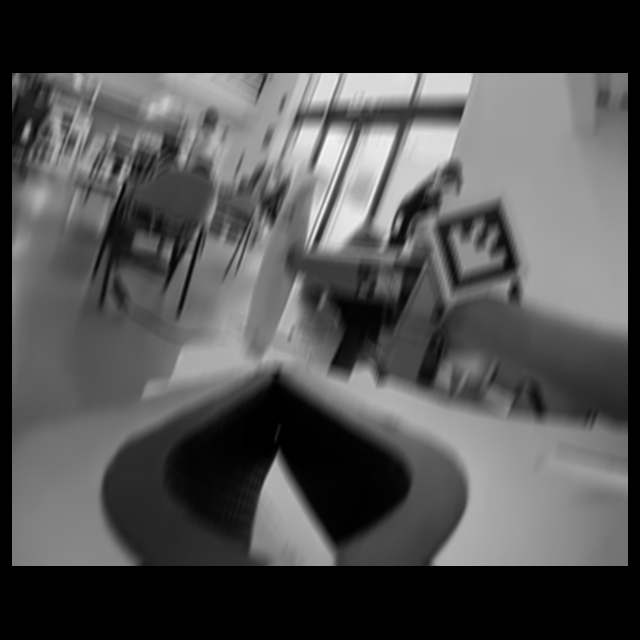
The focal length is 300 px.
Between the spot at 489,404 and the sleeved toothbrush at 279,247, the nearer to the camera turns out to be the sleeved toothbrush at 279,247.
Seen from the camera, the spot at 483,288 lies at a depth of 0.21 m.
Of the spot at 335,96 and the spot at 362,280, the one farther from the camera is the spot at 335,96.
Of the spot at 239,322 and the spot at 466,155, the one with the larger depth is the spot at 466,155.
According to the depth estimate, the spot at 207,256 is 2.88 m from the camera.
